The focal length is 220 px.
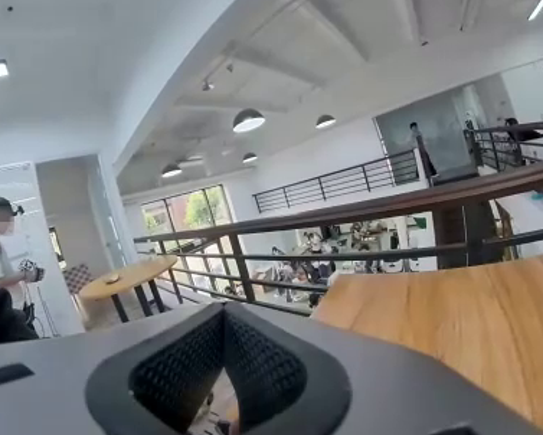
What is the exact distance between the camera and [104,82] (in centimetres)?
210.8

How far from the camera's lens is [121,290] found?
1302 millimetres

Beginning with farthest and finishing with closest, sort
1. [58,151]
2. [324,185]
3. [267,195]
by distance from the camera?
[267,195] > [324,185] > [58,151]

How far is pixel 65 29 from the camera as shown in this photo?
1.191 metres

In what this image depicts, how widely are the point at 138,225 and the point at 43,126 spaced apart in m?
3.764

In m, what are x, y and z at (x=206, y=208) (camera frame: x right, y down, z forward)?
(-2.125, -0.298, 6.950)

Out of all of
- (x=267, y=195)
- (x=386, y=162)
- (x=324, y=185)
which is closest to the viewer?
(x=386, y=162)

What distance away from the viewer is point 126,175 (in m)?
4.594

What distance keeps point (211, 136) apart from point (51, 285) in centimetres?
552.2

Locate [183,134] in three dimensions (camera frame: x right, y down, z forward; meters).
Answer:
(-2.341, -2.261, 5.322)

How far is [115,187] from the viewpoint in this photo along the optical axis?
2.350m

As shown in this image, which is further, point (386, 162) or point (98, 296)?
point (386, 162)

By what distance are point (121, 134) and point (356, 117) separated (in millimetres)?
5509

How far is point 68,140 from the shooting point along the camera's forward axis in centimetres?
190.0

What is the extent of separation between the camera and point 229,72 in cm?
351.9

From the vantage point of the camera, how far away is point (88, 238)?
2.708m

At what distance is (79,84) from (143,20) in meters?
1.672

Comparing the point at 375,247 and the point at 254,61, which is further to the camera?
the point at 375,247

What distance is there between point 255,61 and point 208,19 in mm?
3151

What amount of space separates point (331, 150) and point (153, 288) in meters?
5.787

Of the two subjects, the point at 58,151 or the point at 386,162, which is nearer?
the point at 58,151

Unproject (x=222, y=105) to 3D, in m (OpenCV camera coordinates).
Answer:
(-1.032, -2.498, 4.404)

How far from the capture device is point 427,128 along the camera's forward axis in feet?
15.699
